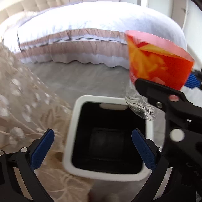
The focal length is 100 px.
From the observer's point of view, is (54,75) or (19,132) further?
(54,75)

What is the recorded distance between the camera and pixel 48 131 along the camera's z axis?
0.294 ft

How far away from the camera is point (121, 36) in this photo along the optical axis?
17.12 inches

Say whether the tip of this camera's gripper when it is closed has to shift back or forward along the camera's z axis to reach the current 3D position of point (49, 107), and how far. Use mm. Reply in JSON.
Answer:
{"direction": "forward", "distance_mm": 25}

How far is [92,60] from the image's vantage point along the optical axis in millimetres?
692

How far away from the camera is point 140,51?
65mm

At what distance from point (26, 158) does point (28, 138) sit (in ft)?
0.129

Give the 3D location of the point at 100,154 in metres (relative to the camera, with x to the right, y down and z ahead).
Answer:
(0.004, 0.242, 0.383)

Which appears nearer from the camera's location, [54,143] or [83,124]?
[54,143]

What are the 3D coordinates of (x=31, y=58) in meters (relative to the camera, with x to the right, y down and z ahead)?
(-0.738, -0.473, 0.770)

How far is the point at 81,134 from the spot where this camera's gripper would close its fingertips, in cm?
15.8

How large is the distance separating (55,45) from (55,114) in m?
0.687

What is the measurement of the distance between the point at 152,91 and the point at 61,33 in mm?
692

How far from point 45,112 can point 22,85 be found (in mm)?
62

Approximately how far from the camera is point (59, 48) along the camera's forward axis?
0.629 meters

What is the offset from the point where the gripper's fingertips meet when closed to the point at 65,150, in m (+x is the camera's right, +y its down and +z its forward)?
(-0.066, 0.073, 0.054)

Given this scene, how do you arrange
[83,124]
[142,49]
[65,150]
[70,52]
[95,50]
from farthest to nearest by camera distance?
1. [70,52]
2. [95,50]
3. [83,124]
4. [65,150]
5. [142,49]

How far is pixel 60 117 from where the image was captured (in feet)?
0.609

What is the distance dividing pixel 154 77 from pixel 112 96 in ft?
1.713

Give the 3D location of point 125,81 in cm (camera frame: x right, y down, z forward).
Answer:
(17.0, -13.3, 63.9)

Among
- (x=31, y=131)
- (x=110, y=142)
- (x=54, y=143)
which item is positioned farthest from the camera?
(x=110, y=142)

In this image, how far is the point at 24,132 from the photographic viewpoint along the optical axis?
7.6cm

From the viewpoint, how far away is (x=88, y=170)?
0.173 meters

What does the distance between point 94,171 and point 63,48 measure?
2.541 feet

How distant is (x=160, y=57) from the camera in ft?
0.180

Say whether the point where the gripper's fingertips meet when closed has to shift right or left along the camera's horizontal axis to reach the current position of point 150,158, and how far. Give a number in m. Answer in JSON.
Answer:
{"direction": "right", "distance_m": 0.055}

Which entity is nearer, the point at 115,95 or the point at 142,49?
the point at 142,49
